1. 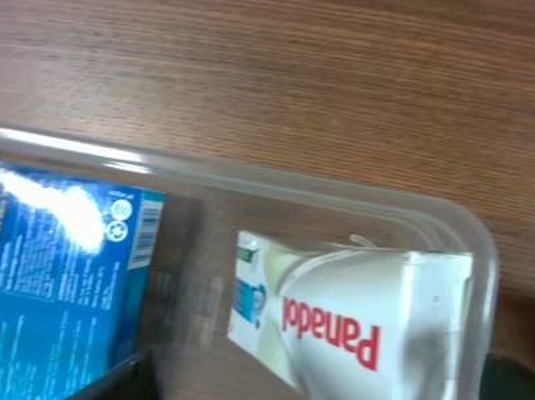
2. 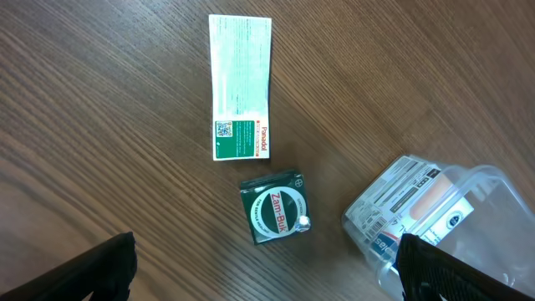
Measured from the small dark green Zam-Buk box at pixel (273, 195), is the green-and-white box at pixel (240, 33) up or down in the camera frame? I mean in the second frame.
up

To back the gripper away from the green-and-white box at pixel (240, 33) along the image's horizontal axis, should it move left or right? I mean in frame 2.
right

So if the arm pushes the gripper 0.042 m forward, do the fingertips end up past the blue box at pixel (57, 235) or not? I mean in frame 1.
no

